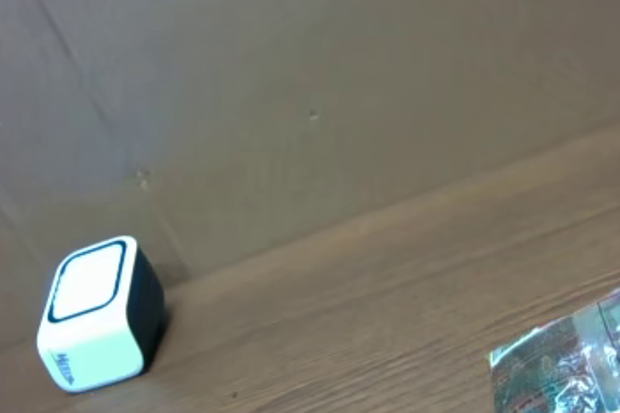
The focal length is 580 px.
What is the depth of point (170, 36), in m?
0.540
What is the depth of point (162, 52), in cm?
54.6
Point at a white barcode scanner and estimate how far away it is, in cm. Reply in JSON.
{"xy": [107, 314], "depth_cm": 48.8}
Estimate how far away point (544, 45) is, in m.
0.570
